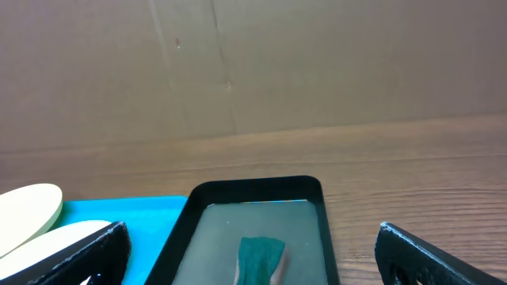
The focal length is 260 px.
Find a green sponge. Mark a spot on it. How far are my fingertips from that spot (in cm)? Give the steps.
Where the fingertips would meet: at (250, 235), depth: about 9.5 cm
Green sponge: at (261, 266), depth: about 26.3 cm
Ahead = object depth - fingertip depth = 26.3 - 9.5 = 16.8 cm
Right of the fingertips: about 1.1 cm
Down from the fingertips: about 9.4 cm
Distance = sqrt(ahead^2 + right^2 + down^2) = sqrt(16.8^2 + 1.1^2 + 9.4^2) = 19.3 cm
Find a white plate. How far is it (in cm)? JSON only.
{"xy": [30, 204], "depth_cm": 45.6}
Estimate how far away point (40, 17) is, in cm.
60.1
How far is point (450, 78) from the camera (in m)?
0.537
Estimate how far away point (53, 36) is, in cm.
61.7
